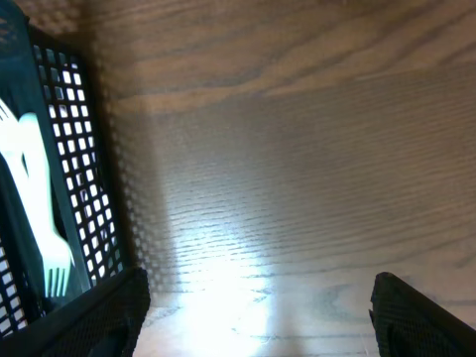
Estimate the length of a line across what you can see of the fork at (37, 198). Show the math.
Physical span ~ 16.6 cm
Endpoints: (2, 102), (68, 281)
Span in pixels = sqrt((68 - 2)**2 + (281 - 102)**2) = 191 px
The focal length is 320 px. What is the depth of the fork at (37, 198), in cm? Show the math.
Depth = focal length * physical span / span in pixels = 320 * 16.6 / 191 = 27.8 cm
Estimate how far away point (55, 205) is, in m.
0.280
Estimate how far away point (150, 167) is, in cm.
28.6
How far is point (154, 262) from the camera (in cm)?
30.5
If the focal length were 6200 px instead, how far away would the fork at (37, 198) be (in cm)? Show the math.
Depth = focal length * physical span / span in pixels = 6200 * 16.6 / 191 = 538.8 cm
